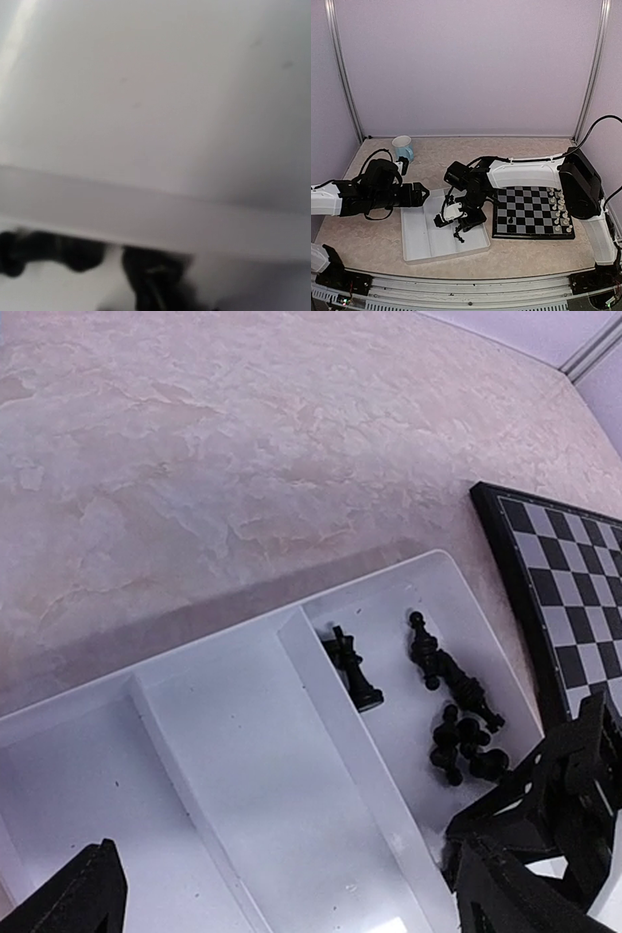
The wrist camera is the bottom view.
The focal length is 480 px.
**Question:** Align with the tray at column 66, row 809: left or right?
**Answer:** left

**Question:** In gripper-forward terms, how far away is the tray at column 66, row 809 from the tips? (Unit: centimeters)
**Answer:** 6.6cm

